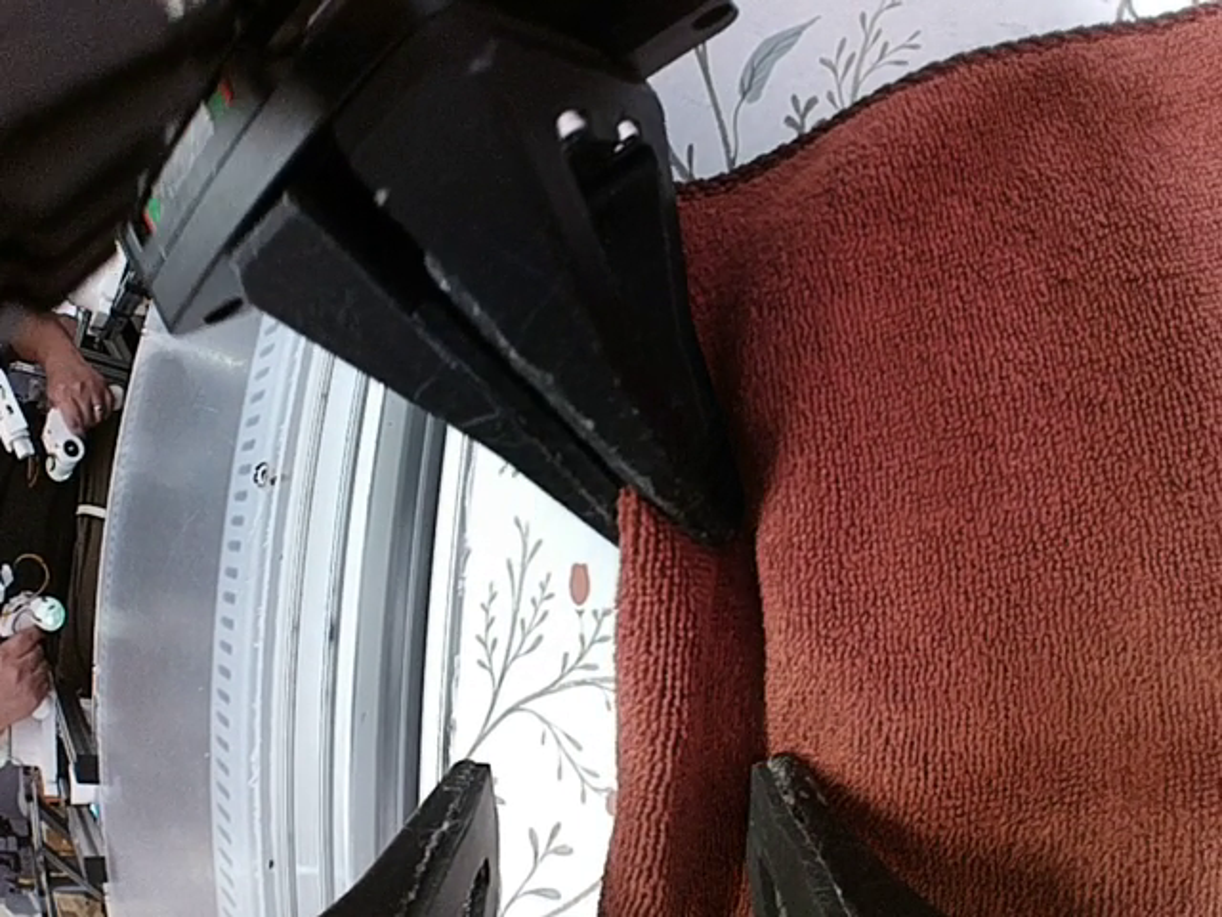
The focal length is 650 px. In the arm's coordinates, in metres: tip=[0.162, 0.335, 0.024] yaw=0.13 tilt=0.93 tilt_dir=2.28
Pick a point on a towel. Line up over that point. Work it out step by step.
Towel: at (957, 295)
Where the gripper would land: (622, 787)
Error right in the picture ~ 0.059 m
Error up in the picture ~ 0.070 m
Picture right, in the arm's axes = (cos(yaw), sin(yaw)) = (cos(0.13), sin(0.13)) = (0.992, 0.130)
Picture up, in the arm's axes = (-sin(yaw), cos(yaw)) = (-0.130, 0.992)
Move = error right * picture right + error up * picture up = 0.059 * (0.992, 0.130) + 0.070 * (-0.130, 0.992) = (0.049, 0.077) m
Goal = tip + move = (0.162, 0.335) + (0.049, 0.077) = (0.211, 0.412) m
Distance to move = sqrt(0.049**2 + 0.077**2) = 0.091 m
Already lined up (within 0.02 m)? 0.091 >= 0.02, so no
